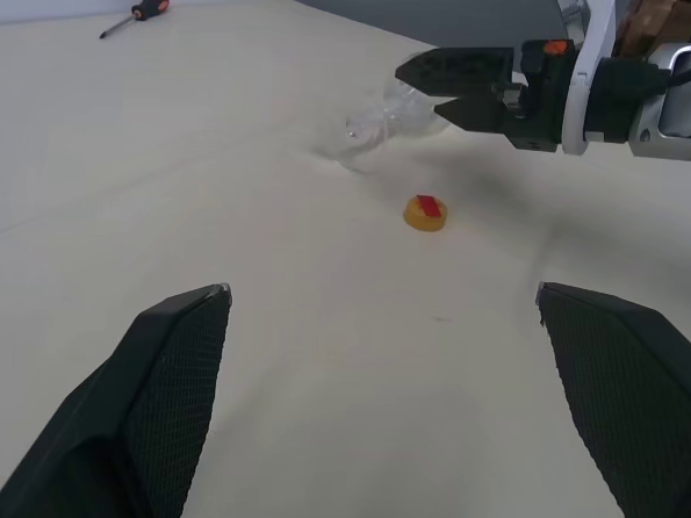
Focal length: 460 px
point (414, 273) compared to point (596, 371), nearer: Point (596, 371).
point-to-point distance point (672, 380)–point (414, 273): 233 millimeters.
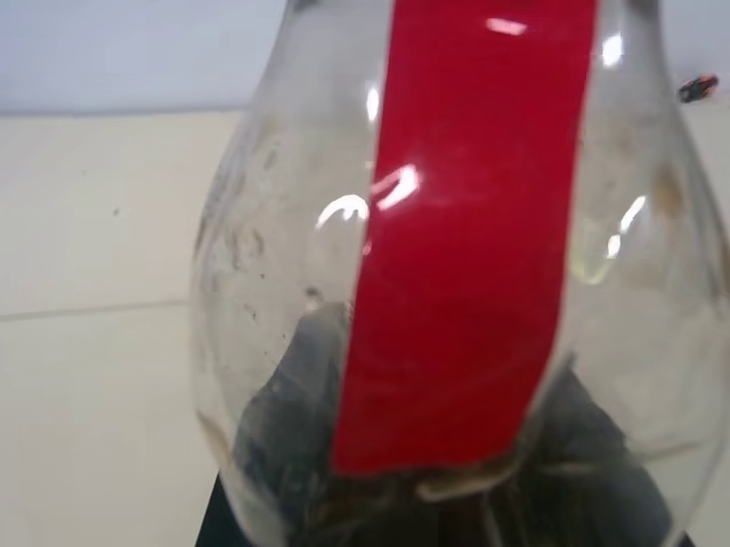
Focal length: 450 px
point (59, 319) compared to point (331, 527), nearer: Point (331, 527).
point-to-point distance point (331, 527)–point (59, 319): 262 millimeters.
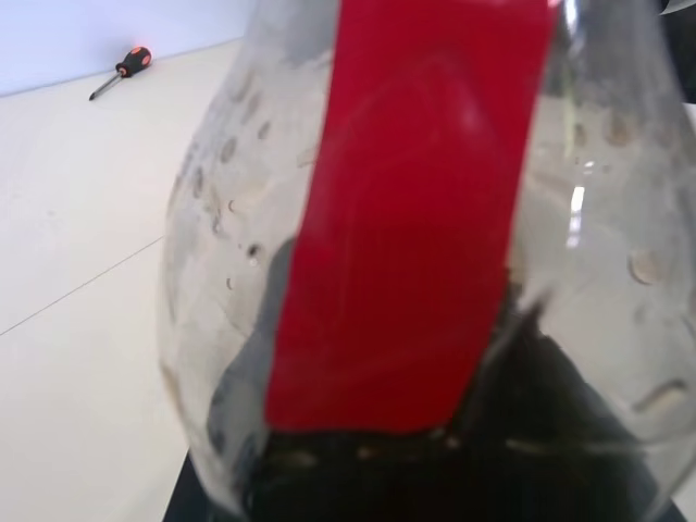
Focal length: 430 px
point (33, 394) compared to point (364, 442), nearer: Point (364, 442).
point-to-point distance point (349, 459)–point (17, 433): 216 millimeters.
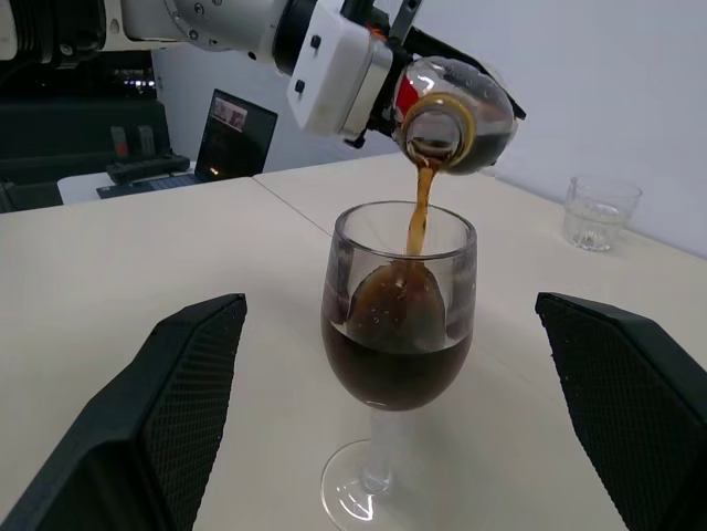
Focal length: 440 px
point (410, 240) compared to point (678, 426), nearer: Point (678, 426).
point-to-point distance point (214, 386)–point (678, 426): 75 millimeters.
